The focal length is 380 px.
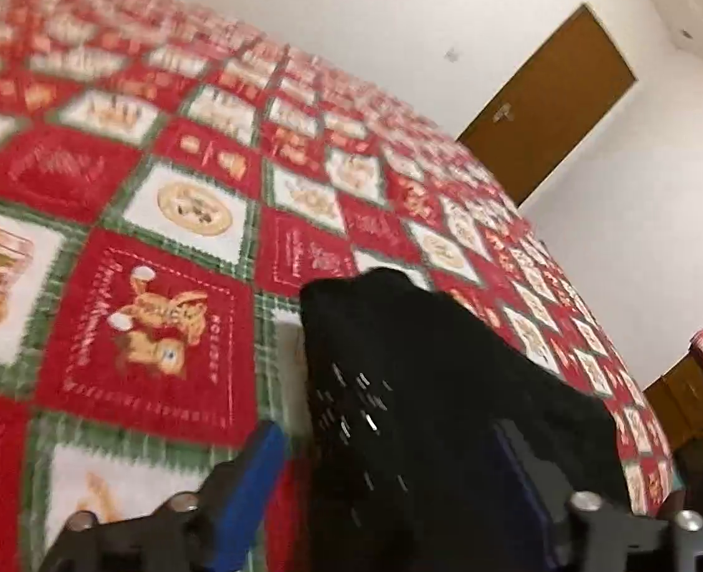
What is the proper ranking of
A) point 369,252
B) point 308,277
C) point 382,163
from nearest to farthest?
point 308,277, point 369,252, point 382,163

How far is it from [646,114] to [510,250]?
9.040 feet

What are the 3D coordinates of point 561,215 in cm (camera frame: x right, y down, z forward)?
(156.8, -57.1, 254.3)

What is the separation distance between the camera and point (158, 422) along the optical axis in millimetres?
125

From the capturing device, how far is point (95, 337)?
0.425 feet

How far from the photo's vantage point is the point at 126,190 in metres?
0.191

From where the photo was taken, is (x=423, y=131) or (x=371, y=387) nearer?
(x=371, y=387)

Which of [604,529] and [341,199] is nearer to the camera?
[604,529]

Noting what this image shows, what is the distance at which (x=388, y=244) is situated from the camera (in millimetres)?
359

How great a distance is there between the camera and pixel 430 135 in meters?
1.142

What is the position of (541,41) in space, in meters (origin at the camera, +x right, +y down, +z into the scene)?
(1.241, -1.734, 1.994)

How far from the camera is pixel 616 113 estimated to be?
7.650 ft

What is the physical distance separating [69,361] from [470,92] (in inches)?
105.59

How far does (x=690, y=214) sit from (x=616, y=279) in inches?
27.18

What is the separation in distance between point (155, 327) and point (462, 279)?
1.016 feet

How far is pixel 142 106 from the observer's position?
0.274 m

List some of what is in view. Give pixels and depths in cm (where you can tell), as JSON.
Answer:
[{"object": "pants", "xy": [445, 450]}, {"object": "brown door", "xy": [551, 102], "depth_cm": 229.9}, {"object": "bedspread", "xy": [102, 225], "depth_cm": 16.4}]

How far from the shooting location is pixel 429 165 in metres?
0.715
